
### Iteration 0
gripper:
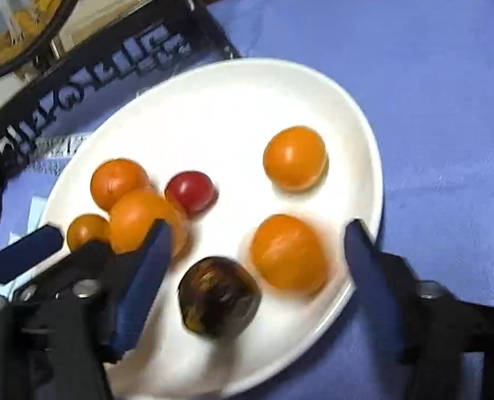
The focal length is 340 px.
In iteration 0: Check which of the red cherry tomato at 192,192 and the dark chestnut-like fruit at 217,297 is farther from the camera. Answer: red cherry tomato

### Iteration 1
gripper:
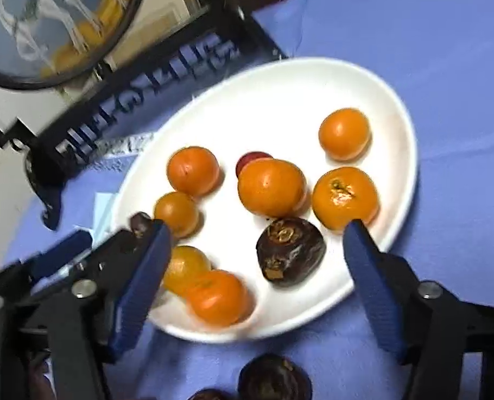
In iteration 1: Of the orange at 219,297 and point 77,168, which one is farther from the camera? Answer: point 77,168
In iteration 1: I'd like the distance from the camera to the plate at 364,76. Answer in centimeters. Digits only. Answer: 23.4
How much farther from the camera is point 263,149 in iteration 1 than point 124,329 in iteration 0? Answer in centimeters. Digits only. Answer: 21.3
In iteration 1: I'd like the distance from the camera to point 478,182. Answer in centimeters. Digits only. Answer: 17.9
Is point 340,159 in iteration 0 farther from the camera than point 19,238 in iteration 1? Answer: nope
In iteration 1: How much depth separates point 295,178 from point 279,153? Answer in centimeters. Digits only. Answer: 6.8
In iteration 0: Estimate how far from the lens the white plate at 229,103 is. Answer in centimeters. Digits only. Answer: 25.8
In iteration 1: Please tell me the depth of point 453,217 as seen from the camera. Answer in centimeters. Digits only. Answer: 17.9
